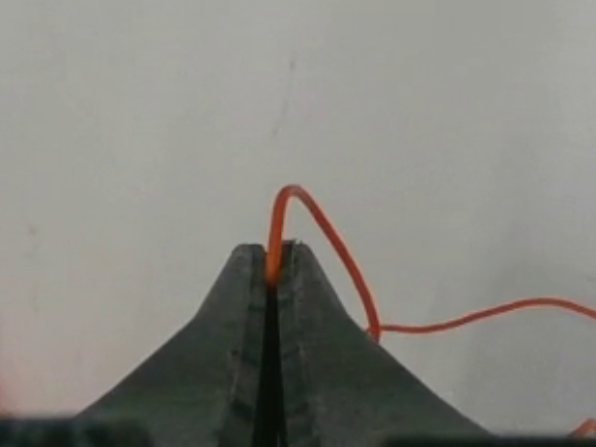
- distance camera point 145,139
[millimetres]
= 362
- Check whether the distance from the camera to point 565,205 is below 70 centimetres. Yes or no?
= yes
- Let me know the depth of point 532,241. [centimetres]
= 28.8
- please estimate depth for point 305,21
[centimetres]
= 32.9
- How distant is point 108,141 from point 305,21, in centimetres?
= 10.1
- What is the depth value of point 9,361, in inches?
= 15.4
